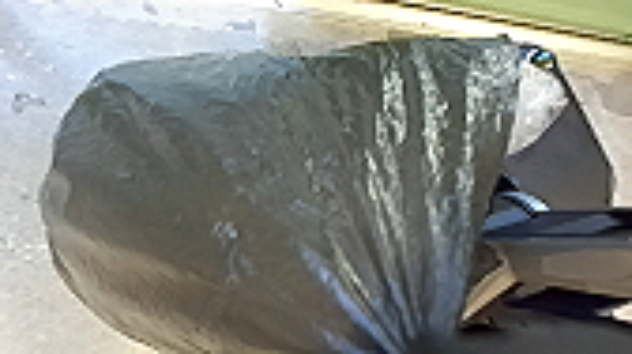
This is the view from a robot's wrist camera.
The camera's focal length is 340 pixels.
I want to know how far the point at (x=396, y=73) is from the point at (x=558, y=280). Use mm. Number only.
209

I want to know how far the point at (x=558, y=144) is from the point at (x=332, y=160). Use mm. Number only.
529

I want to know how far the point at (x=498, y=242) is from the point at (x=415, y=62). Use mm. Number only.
200

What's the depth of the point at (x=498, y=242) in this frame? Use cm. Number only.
28.7

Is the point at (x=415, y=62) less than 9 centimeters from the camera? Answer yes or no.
no

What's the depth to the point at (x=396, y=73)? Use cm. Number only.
15.3

